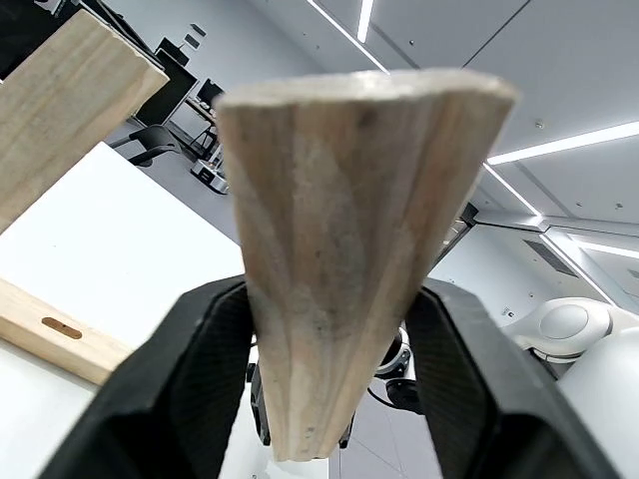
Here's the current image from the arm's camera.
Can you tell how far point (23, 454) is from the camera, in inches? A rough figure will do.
around 7in

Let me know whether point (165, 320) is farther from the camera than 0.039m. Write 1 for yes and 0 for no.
1

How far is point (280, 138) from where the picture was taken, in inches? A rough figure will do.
around 2in

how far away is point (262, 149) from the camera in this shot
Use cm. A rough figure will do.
around 6cm

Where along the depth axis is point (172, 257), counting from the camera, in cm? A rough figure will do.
around 50cm

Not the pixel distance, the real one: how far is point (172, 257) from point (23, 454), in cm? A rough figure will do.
around 35cm

